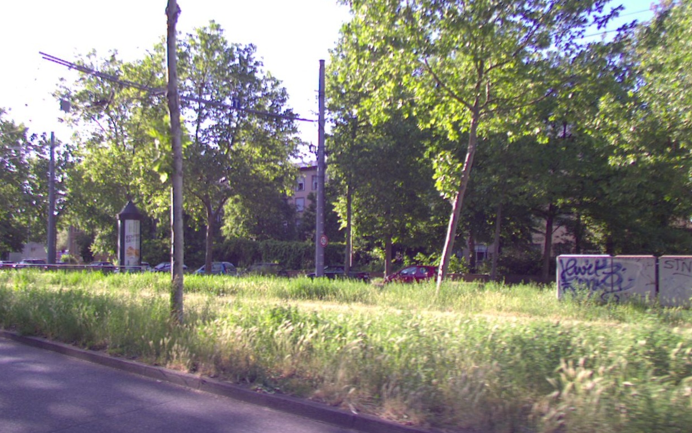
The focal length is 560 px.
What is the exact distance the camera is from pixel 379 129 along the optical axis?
33.5 meters

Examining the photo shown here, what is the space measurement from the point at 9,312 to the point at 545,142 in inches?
804

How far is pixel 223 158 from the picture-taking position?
3275cm

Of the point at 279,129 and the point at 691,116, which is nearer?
the point at 691,116

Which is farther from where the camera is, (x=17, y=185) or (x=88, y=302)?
(x=17, y=185)

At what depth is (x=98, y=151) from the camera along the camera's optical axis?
39.0 metres

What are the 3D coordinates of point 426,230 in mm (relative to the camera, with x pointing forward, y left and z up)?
(40594, -5549, -1013)

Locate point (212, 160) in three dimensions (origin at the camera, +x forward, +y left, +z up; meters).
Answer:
(31.59, 7.66, 3.13)

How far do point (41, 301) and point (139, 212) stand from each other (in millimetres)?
28647

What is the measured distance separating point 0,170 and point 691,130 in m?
52.3

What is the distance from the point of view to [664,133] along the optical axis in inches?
874

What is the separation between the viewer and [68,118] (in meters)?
39.1

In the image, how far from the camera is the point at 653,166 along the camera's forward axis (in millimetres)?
23716

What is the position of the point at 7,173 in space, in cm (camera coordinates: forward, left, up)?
(5016, 3197, 402)

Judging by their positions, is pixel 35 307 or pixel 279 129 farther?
pixel 279 129

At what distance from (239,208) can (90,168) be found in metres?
35.9

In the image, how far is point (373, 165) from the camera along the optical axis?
28376 millimetres

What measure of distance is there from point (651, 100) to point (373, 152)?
11410 millimetres

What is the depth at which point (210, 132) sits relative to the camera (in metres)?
33.8

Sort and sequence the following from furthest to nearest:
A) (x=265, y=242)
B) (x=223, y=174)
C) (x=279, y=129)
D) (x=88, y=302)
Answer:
(x=265, y=242), (x=279, y=129), (x=223, y=174), (x=88, y=302)

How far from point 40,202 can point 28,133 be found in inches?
395

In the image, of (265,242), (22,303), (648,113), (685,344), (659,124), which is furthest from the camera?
(265,242)

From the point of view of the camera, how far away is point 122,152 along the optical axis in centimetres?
4457
